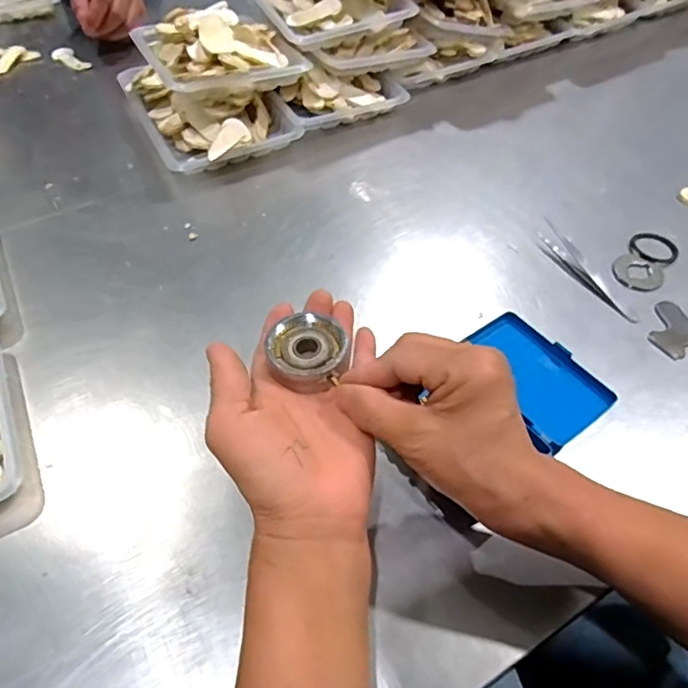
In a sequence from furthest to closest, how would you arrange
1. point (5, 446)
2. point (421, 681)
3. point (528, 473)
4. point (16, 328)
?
point (16, 328)
point (5, 446)
point (421, 681)
point (528, 473)

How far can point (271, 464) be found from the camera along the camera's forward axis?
26.5 centimetres

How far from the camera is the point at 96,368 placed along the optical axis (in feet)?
1.354

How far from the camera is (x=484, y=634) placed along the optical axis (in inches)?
12.45

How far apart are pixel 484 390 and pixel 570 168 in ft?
1.462

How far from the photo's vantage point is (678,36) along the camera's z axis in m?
0.819

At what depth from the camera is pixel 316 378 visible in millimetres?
316

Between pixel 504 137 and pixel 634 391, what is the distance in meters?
0.334

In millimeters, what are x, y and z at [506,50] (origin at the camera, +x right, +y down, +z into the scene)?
(209, -378, 708)

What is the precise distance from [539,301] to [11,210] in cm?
49.2

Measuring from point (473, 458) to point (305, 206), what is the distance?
336 mm

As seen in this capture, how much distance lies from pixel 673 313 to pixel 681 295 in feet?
0.090

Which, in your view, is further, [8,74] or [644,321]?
[8,74]

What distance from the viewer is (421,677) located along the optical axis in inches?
11.87

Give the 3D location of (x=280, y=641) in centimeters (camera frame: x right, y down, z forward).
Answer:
(-2.8, 13.4, 24.8)

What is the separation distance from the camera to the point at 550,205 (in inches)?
21.83

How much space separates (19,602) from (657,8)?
39.26 inches

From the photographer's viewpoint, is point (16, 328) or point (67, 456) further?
point (16, 328)

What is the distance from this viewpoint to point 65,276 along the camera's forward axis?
18.38 inches

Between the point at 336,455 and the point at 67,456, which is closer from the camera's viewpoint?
the point at 336,455

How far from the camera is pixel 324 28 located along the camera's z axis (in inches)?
22.12

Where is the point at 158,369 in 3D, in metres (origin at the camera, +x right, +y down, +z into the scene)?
(-0.142, 0.020, 0.418)

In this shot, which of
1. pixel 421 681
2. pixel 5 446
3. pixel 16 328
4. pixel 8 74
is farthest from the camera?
pixel 8 74
